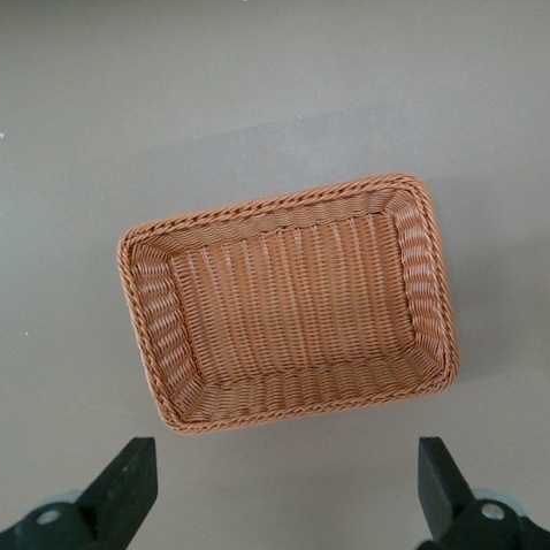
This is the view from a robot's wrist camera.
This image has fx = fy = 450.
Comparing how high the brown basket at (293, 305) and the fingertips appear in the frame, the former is higher.
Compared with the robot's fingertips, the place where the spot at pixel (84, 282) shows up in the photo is higher.
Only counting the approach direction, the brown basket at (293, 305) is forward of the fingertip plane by 37.7 cm.
